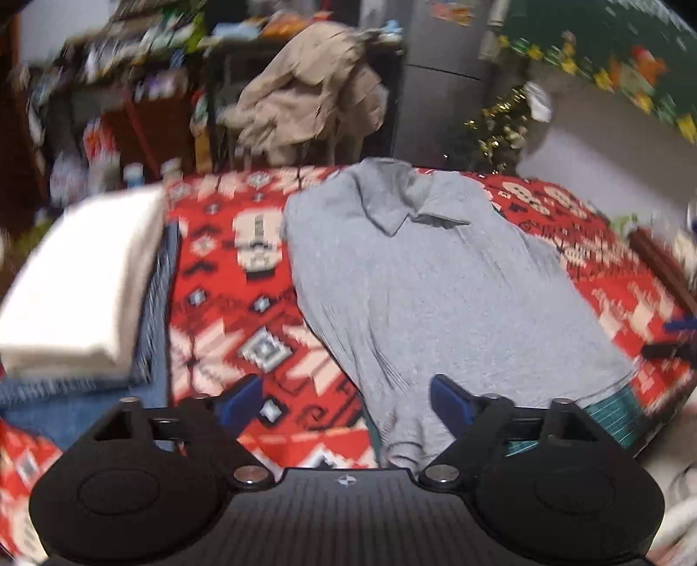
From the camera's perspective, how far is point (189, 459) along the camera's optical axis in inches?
2.38

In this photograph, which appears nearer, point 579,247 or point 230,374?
point 230,374

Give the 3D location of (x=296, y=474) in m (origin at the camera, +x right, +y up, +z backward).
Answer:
(-0.011, -0.036, -0.062)

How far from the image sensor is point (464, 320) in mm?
284

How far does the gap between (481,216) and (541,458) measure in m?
0.40

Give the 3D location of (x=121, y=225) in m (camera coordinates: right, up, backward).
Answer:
(-0.219, 0.076, -0.253)

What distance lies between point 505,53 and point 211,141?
1.57 meters

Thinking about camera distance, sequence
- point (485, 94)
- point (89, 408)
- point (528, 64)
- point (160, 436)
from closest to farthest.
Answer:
point (160, 436) → point (89, 408) → point (528, 64) → point (485, 94)

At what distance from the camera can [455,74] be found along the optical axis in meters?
1.32

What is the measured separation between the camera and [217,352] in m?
0.26

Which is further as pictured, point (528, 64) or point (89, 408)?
point (528, 64)

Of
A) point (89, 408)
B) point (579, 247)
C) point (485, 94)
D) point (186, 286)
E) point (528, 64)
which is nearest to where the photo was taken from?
point (89, 408)

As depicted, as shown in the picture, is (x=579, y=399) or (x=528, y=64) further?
(x=528, y=64)

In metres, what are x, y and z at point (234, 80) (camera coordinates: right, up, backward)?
(-0.651, 1.286, -1.461)

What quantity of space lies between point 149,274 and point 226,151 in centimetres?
158.3

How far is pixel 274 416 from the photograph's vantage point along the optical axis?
0.731 ft

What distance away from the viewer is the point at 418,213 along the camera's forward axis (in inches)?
15.26

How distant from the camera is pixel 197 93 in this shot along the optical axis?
1.39 m

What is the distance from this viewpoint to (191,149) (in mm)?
1561

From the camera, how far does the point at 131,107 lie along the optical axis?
1.28 metres

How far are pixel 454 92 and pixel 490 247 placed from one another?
1550 millimetres

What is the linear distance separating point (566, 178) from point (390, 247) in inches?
54.21

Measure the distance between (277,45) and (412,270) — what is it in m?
1.54
